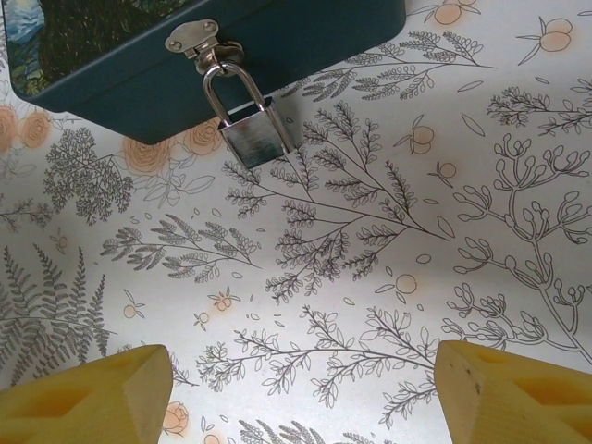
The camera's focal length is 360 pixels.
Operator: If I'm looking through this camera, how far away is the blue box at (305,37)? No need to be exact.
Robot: Depth: 16cm.
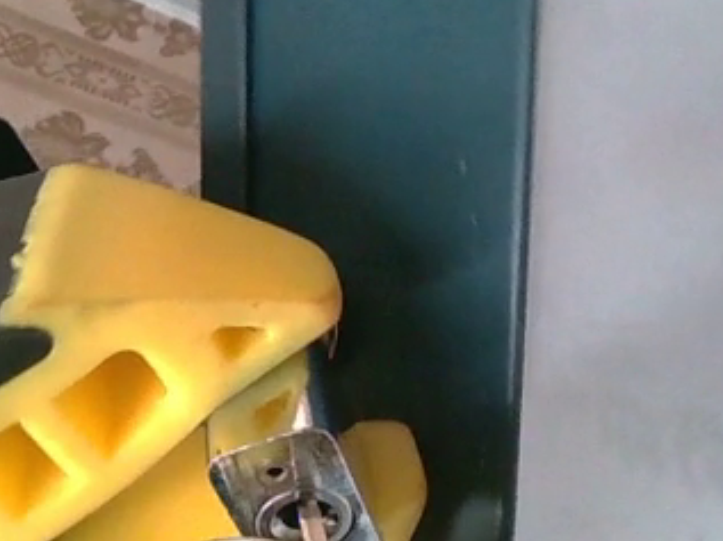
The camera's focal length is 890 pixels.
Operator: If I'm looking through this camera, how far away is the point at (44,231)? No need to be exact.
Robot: Depth: 10cm.
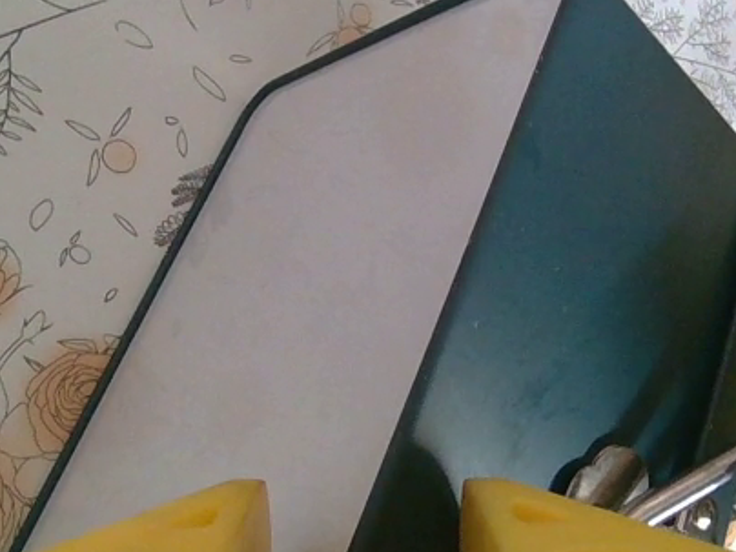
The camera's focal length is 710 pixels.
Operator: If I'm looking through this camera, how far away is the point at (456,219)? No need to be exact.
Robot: Depth: 10cm.
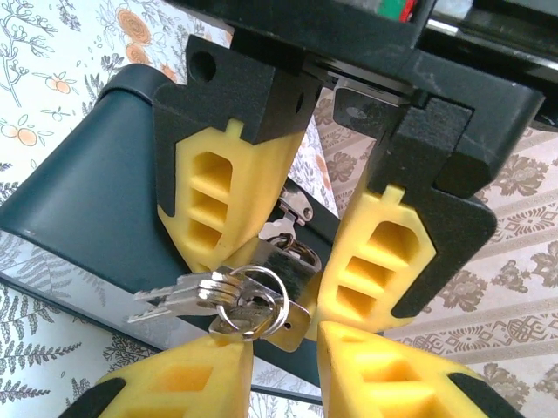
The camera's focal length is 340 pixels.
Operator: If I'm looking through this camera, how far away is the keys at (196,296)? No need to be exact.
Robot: Depth: 8cm.
